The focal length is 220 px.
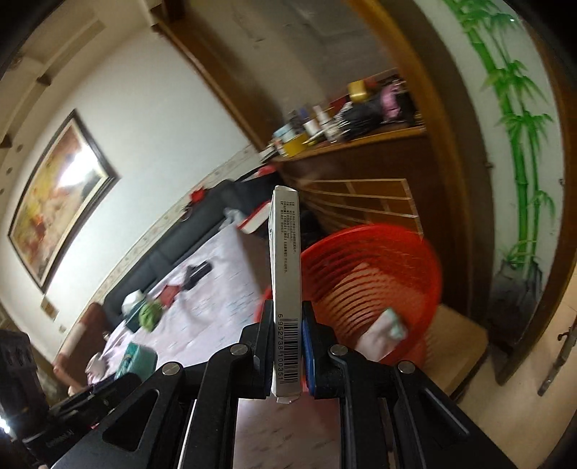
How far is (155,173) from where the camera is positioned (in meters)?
1.62

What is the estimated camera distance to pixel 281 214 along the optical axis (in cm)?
12.1

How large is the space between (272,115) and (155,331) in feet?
4.47

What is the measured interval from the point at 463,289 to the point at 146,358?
0.67 m

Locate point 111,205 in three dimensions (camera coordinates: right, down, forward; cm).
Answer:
(-159.9, -40.7, 156.3)

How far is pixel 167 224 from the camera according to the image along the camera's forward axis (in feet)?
5.86

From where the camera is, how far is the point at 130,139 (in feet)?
4.71

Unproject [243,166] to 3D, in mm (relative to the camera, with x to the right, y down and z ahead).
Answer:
(-355, -726, 1817)

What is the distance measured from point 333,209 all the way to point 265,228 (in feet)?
1.71

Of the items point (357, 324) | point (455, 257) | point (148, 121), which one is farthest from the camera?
point (148, 121)

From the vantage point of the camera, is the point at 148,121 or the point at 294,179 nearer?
the point at 294,179

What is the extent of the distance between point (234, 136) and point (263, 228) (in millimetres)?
1040

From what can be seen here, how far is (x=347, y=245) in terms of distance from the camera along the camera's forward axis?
0.983ft

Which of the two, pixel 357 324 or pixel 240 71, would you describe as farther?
pixel 240 71

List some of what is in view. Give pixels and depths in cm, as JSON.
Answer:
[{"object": "pale wrapper", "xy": [384, 329], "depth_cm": 28.9}, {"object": "basket", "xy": [374, 266], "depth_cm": 30.0}, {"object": "flat white box", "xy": [285, 273], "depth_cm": 11.2}]

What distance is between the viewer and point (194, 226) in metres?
1.64

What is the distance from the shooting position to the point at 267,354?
82 mm

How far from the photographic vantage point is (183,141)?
1609mm
